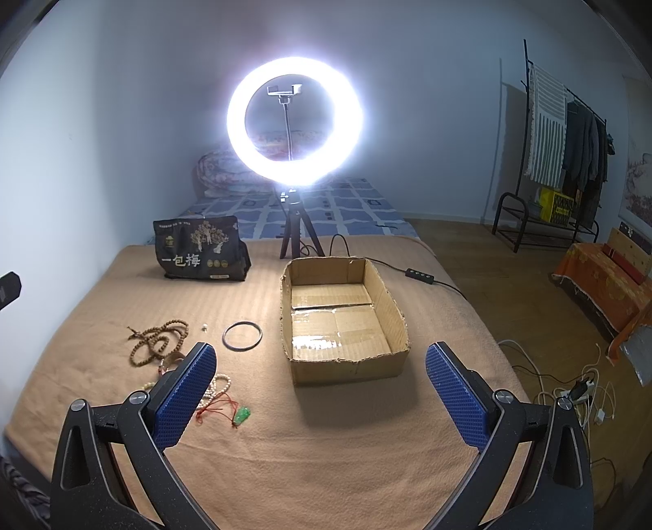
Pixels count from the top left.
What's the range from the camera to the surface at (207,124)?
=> The surface at (207,124) lies at roughly 122.5 cm from the camera.
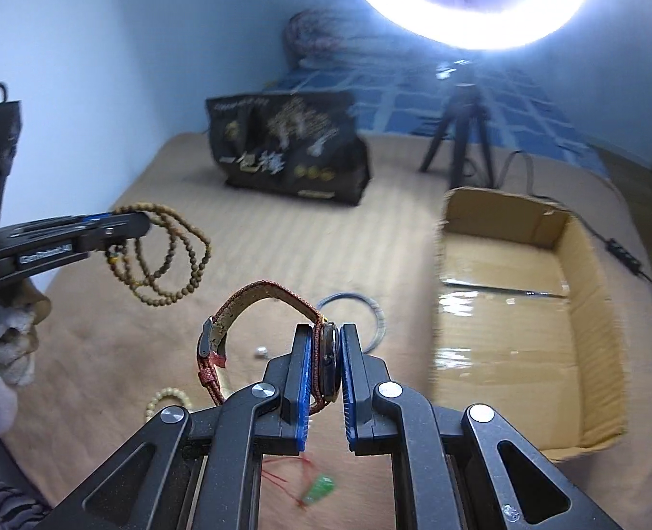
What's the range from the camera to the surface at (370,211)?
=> The surface at (370,211) lies at roughly 37.6 cm from the camera.
